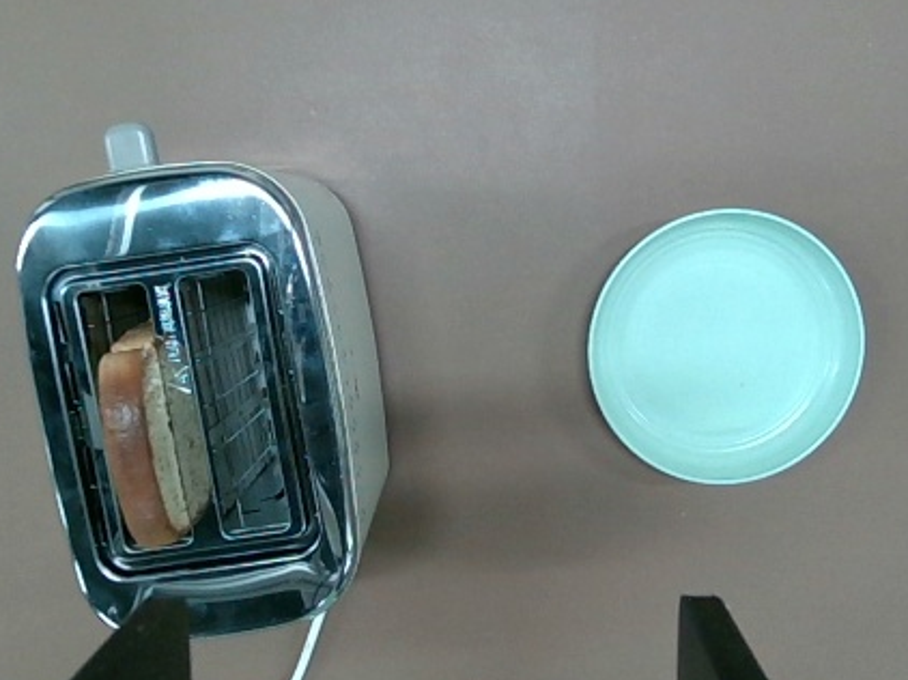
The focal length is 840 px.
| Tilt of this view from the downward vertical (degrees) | 9° |
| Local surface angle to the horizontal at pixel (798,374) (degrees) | 3° |
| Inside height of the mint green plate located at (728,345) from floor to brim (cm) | 1.4 cm |
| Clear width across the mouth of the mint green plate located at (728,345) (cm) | 18.5 cm |
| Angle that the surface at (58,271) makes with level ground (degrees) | 7° |
